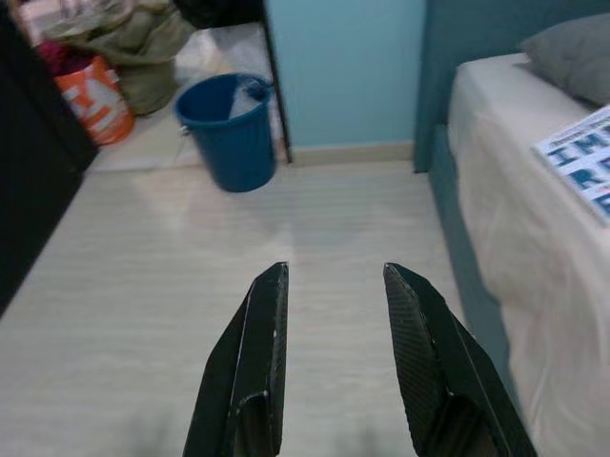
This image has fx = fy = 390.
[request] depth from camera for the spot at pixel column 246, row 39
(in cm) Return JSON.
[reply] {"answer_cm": 125.6}
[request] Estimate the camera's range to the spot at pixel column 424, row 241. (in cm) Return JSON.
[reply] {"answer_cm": 102.7}
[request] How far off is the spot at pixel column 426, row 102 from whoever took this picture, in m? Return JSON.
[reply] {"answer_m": 1.030}
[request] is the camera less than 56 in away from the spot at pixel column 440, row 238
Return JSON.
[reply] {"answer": true}
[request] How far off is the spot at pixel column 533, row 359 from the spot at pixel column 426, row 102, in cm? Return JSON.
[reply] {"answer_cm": 71.1}
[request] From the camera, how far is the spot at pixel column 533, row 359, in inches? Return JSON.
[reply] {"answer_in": 20.8}
